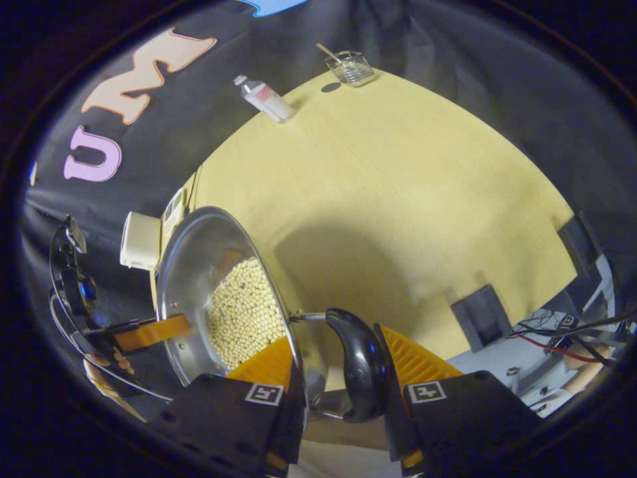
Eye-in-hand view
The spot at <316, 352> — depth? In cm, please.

Roughly 11.4 cm from the viewpoint.

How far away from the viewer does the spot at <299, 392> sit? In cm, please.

Estimated at 6.9 cm.

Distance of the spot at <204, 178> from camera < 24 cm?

no

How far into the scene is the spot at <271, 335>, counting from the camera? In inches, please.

Its depth is about 7.1 in.

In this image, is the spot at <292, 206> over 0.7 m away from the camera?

no

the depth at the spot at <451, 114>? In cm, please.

I'd say 24.9 cm.

